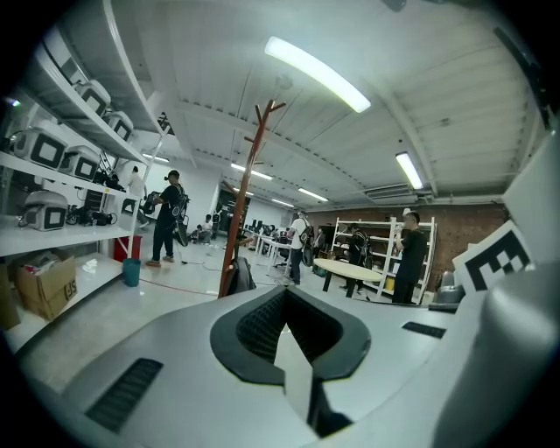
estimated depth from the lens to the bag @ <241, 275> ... 0.4 m.
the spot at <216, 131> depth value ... 2.5 m.
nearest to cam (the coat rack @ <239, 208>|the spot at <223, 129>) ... The coat rack @ <239, 208>.
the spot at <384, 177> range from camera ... 2.6 m.
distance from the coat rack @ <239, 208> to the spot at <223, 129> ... 2.9 m.
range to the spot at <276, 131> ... 2.3 m.
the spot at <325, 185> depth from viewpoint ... 4.2 m.
